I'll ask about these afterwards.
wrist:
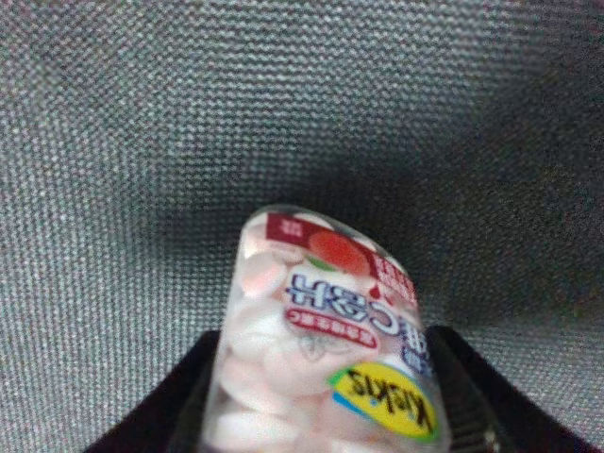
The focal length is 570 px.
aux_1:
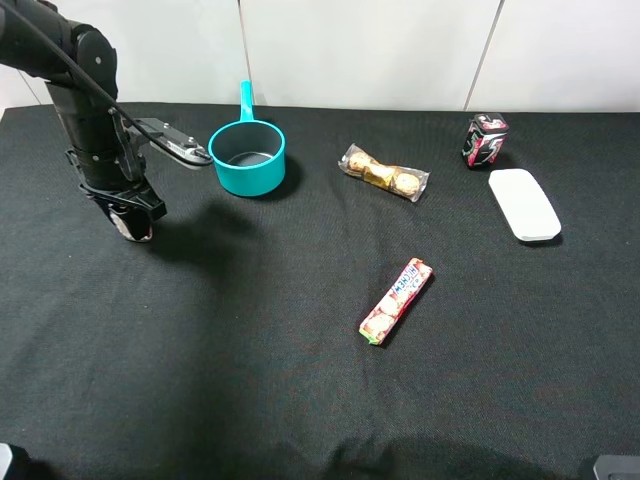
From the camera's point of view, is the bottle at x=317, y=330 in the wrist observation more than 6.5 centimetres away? yes
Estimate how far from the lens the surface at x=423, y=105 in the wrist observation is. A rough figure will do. 12 centimetres
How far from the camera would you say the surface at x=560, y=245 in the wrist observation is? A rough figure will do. 14 centimetres
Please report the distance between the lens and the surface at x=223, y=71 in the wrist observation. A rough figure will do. 12 centimetres
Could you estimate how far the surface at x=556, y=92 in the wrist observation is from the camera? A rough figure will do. 12 centimetres
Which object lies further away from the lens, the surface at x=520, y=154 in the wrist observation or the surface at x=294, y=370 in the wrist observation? the surface at x=520, y=154 in the wrist observation
